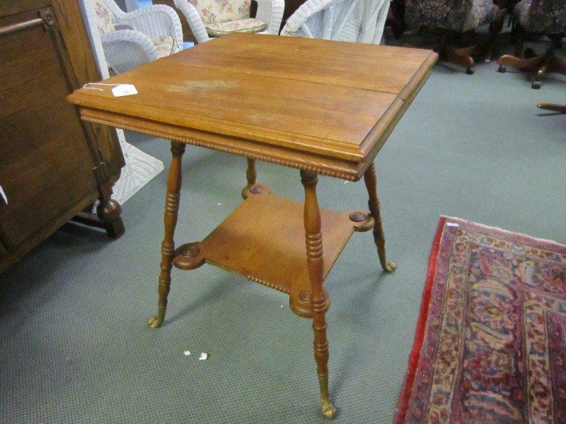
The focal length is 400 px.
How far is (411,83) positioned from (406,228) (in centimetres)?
83

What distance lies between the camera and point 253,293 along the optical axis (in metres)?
1.34

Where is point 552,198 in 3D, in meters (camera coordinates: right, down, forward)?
(1.17, -0.06, 1.72)

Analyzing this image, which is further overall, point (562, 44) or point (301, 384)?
point (562, 44)

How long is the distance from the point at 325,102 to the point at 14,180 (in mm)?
884

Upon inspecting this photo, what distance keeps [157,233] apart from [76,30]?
2.50 feet

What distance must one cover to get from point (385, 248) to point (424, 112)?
5.02 ft

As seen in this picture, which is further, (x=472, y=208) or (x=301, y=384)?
(x=472, y=208)

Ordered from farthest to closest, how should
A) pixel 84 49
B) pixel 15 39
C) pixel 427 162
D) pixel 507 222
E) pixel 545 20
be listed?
1. pixel 545 20
2. pixel 427 162
3. pixel 507 222
4. pixel 84 49
5. pixel 15 39

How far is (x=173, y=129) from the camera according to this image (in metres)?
0.75

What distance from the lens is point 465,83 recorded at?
301cm

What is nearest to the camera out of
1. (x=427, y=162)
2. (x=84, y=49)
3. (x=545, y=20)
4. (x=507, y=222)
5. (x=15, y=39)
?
(x=15, y=39)

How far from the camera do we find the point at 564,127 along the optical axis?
2.30 meters

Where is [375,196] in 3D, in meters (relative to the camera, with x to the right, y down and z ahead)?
(0.27, -0.05, 1.16)

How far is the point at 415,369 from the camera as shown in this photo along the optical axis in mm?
1077

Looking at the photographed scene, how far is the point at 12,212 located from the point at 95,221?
0.46 metres

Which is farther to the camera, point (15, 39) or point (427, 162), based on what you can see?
point (427, 162)

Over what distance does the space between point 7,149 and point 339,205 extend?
1.20 m

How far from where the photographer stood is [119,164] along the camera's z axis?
4.81 feet

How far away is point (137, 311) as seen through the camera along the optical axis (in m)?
1.28

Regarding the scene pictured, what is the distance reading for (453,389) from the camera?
3.33 feet

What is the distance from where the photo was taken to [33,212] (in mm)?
1164

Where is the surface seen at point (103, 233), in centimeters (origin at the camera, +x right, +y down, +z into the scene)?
(-73, 9, 161)
